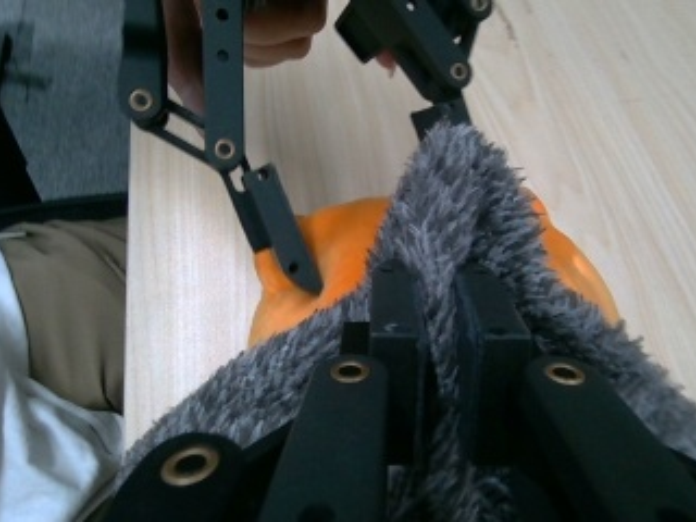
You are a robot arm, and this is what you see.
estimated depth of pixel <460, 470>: 8 cm
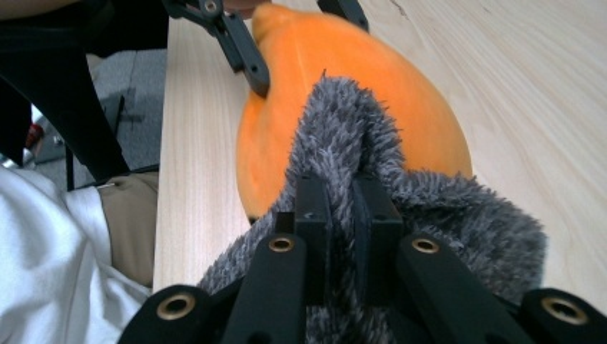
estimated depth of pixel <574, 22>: 30 cm
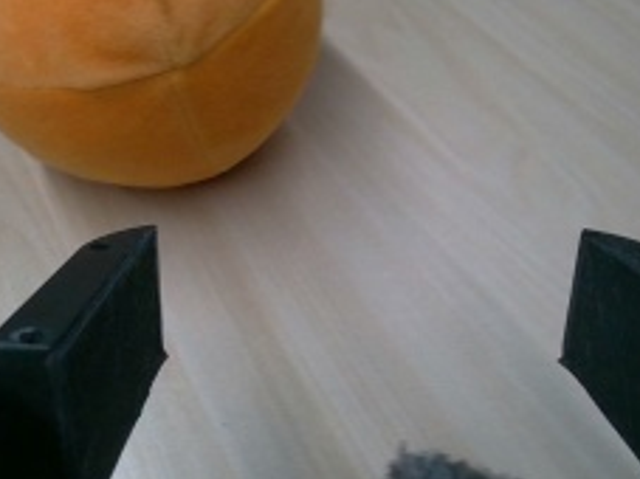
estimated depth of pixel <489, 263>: 20 cm
